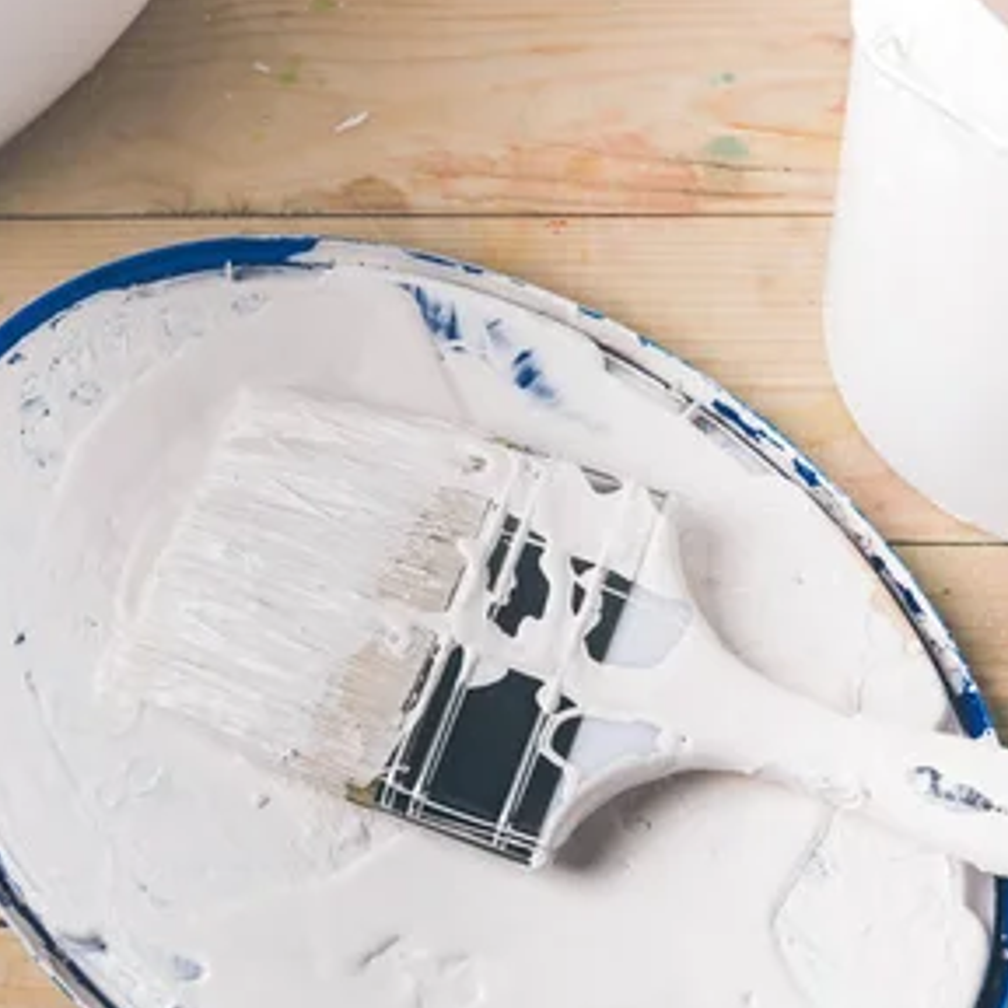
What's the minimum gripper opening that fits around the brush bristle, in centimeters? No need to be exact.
~7 cm
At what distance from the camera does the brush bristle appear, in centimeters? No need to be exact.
~62 cm
